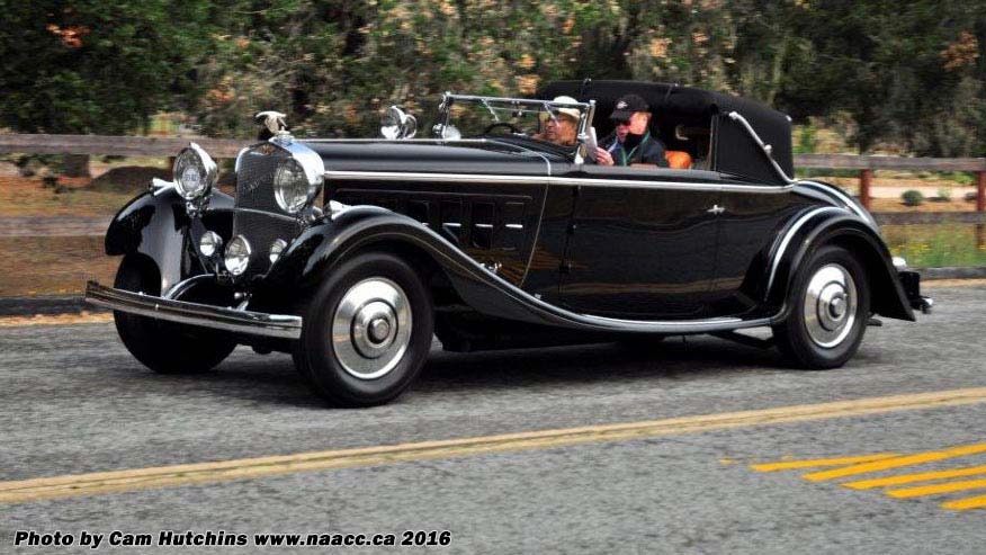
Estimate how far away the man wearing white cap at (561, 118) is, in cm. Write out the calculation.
Edges: (561, 95), (561, 146)
Physical size ~ 27.7 cm
Size in the image = 146 - 95 = 51 px
Focal length ~ 2770 px
Depth = focal length * physical size / size in the image = 2770 * 27.7 / 51 = 1504.5 cm
